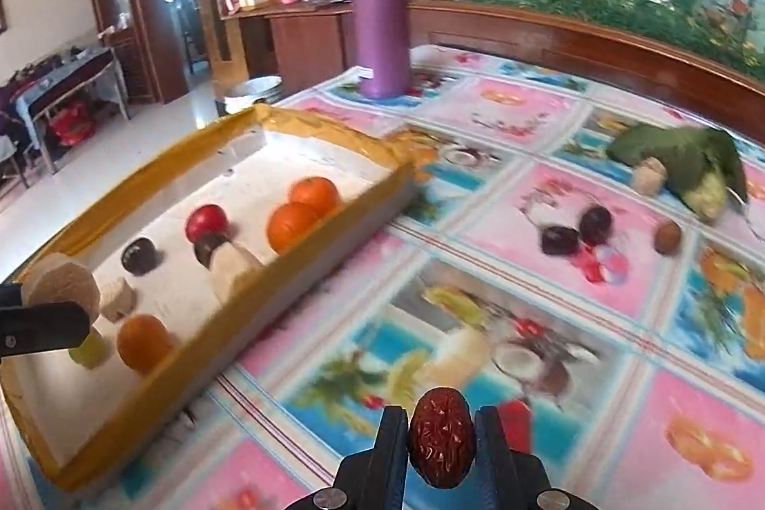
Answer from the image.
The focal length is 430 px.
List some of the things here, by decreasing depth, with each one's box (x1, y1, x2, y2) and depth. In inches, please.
orange fruit: [289, 177, 340, 218], 10.3 in
orange fruit: [266, 202, 320, 254], 9.3 in
orange fruit: [117, 314, 173, 375], 7.3 in

